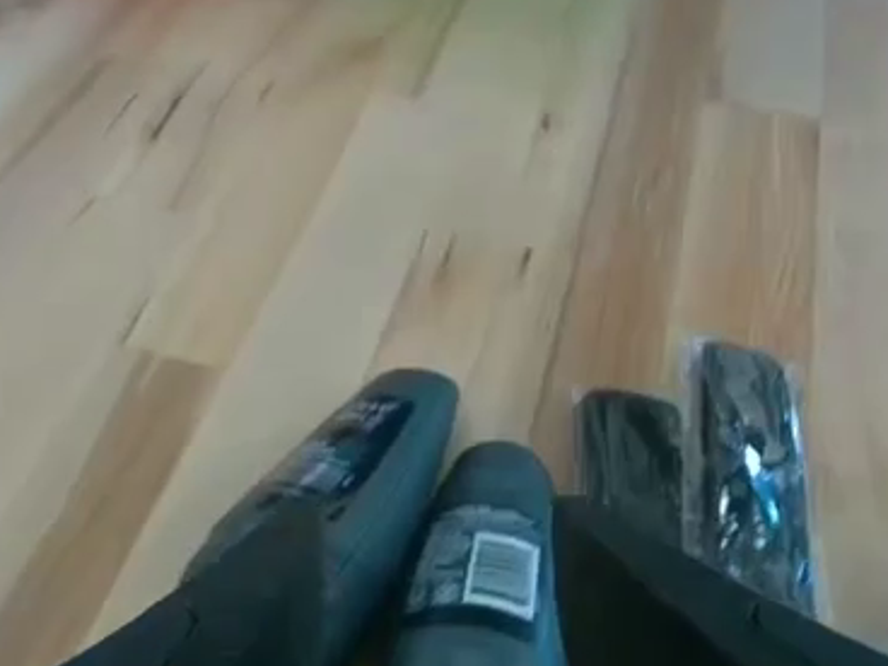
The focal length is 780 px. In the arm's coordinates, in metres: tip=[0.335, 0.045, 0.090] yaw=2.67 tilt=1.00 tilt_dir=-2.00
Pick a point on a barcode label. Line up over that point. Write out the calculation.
Barcode label: pixel (505, 558)
Where the gripper would land: (452, 664)
Offset right in the image ≈ 0.014 m
Offset up in the image ≈ 0.025 m
Image right, in the arm's axes = (cos(yaw), sin(yaw)) = (cos(2.67), sin(2.67)) = (-0.891, 0.454)
Image up, in the arm's axes = (-sin(yaw), cos(yaw)) = (-0.454, -0.891)
Move = offset right · image right + offset up · image up = 0.014 · (-0.891, 0.454) + 0.025 · (-0.454, -0.891) = (-0.024, -0.016) m
Target = tip + move = (0.335, 0.045) + (-0.024, -0.016) = (0.311, 0.029) m
Length of the move = √((-0.024)² + (-0.016)²) = 0.029 m
Lined up before the move (within 0.02 m)? 0.029 ≥ 0.02, so no
